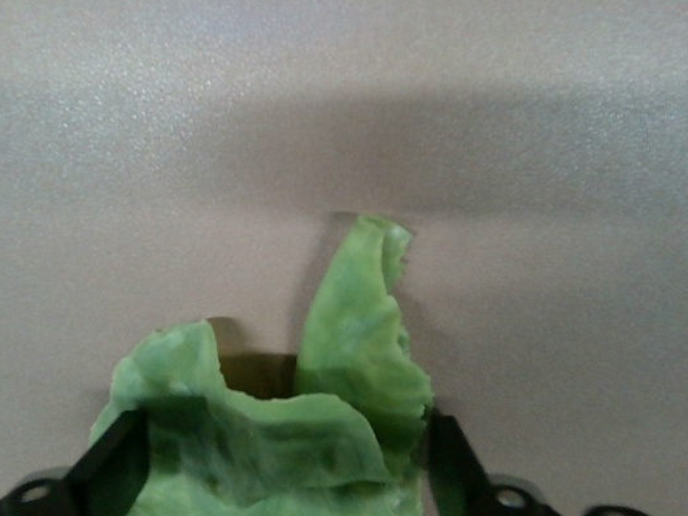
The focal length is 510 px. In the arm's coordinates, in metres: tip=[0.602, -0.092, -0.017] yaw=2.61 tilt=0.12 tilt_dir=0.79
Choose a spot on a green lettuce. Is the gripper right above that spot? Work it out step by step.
Green lettuce: pixel (309, 473)
Where the gripper would land: (289, 441)
Offset right in the image: about 0.008 m
Offset up in the image: about 0.010 m, ignoring height (the point only appears below the landing spot because of the viewpoint)
Image right, in the arm's axes = (cos(yaw), sin(yaw)) = (cos(2.61), sin(2.61)) = (-0.862, 0.507)
Image up, in the arm's axes = (-sin(yaw), cos(yaw)) = (-0.507, -0.862)
Move = offset right * image right + offset up * image up = 0.008 * (-0.862, 0.507) + 0.010 * (-0.507, -0.862) = (-0.012, -0.005) m
New position = tip + move = (0.602, -0.092) + (-0.012, -0.005) = (0.590, -0.097) m
Distance to move = sqrt((-0.012)^2 + (-0.005)^2) = 0.013 m
Lined up (within 0.02 m)? 0.013 < 0.02, so yes
